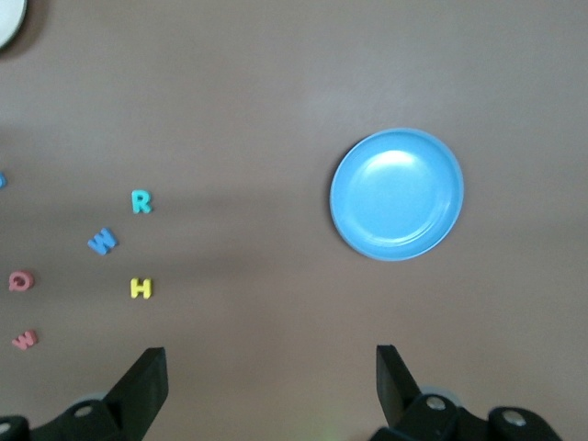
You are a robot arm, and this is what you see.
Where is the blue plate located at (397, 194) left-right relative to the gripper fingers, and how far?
Roughly 17.0 cm right.
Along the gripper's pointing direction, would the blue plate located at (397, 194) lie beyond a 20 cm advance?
Yes
